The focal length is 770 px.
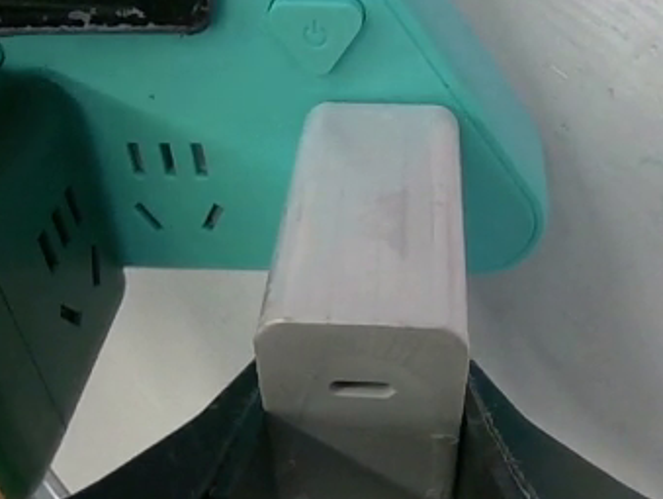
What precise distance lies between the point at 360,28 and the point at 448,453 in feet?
0.234

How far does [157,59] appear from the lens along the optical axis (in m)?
0.139

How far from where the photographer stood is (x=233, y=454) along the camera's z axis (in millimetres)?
95

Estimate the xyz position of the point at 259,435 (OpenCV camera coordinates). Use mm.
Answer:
(-10, 26, 106)

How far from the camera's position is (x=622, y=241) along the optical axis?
19.0 centimetres

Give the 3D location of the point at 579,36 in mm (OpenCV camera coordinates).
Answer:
(63, -54, 193)

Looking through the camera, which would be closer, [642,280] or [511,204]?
[511,204]

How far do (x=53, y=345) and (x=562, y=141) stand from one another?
0.433 feet

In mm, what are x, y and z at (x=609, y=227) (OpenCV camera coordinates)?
(71, -5, 192)

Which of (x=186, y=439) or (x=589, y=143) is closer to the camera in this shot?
(x=186, y=439)

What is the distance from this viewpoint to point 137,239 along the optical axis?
0.162 meters

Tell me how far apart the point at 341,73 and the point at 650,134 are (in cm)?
9.1

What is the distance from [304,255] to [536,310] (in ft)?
0.363

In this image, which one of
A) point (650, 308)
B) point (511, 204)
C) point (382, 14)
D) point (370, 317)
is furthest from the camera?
point (650, 308)

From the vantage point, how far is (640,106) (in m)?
0.187

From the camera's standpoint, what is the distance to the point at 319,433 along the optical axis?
0.113m

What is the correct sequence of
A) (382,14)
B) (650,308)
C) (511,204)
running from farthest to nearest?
(650,308) → (511,204) → (382,14)

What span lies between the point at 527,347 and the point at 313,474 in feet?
0.337

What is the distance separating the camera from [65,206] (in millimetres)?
140

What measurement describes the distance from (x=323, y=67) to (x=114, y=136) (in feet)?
0.141

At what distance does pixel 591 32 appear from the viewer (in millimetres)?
192

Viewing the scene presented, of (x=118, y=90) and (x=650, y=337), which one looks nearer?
(x=118, y=90)

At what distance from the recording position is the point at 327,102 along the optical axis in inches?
5.45
